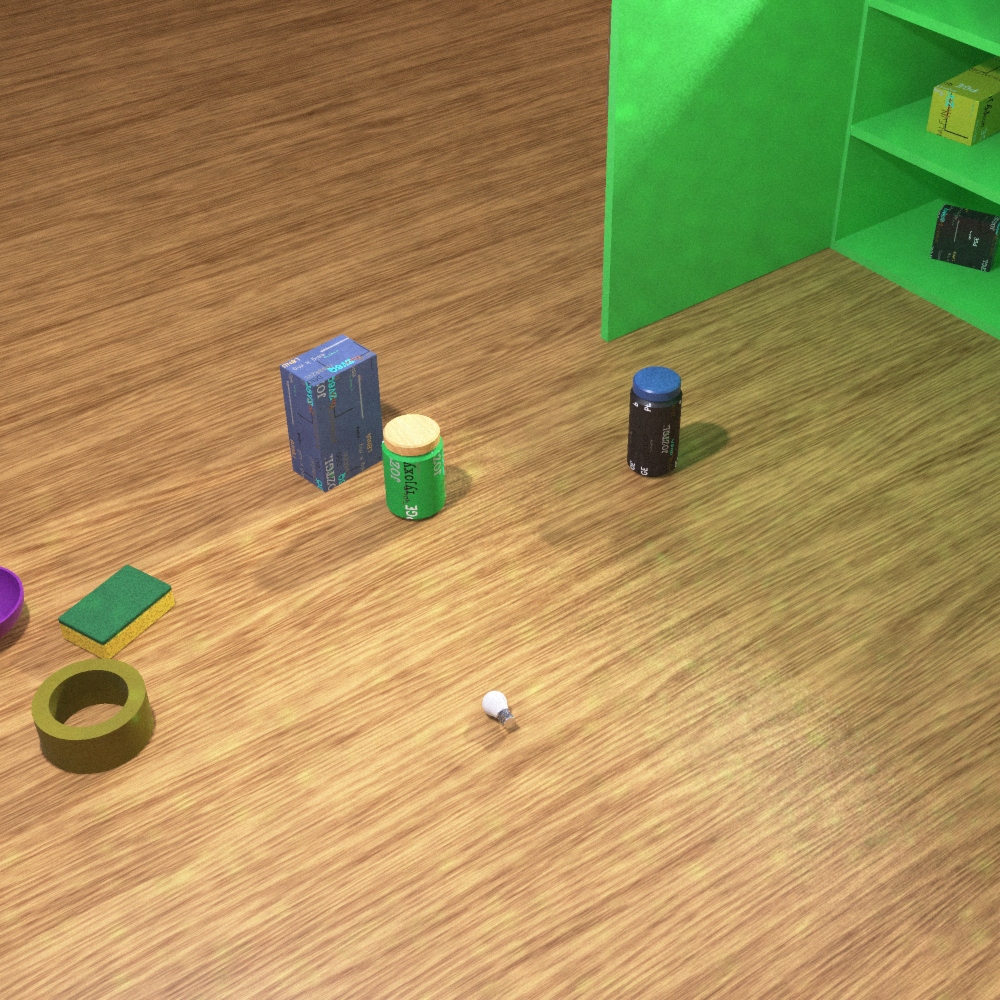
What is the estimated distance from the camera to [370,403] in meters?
1.731

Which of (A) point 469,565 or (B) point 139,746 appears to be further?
(A) point 469,565

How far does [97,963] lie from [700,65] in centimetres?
124.8

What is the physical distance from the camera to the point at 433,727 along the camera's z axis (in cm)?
145.2

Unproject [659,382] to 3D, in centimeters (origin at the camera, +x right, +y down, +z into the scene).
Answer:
(18.4, -13.5, 169.5)

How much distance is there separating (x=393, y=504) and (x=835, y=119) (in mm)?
866

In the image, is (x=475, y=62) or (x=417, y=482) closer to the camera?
(x=417, y=482)

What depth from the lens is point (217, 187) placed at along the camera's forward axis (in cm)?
236.9

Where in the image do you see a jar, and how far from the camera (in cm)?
(413, 466), 164.9 cm

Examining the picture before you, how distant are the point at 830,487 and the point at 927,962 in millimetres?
645

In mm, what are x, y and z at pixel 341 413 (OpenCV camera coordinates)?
(-183, -100, 1703)

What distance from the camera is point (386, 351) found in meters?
1.984

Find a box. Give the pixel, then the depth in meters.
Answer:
(333, 411), 1.692 meters

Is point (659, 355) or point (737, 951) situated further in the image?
point (659, 355)

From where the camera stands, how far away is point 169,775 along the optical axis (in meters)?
1.409

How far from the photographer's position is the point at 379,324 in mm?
2037

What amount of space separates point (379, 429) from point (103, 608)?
39.9 centimetres

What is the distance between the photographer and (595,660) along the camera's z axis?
152.1cm

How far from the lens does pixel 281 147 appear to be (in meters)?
2.481
